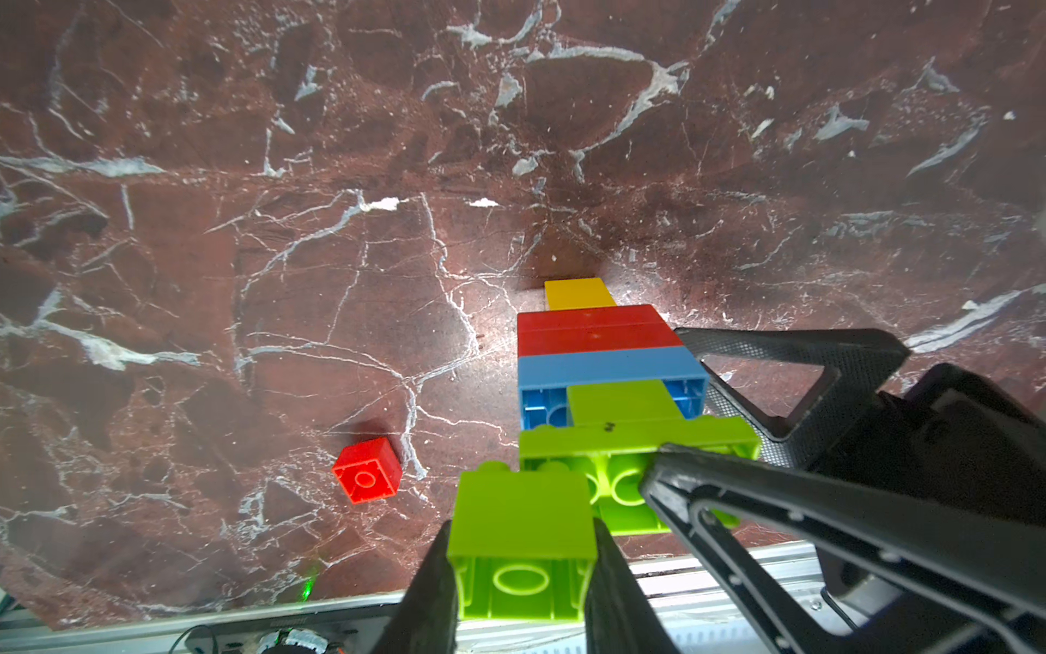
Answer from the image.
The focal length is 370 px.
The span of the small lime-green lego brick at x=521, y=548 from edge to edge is 0.031 m.
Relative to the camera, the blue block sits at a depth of 0.128 m.
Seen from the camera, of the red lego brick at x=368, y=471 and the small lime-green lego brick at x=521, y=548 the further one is the red lego brick.
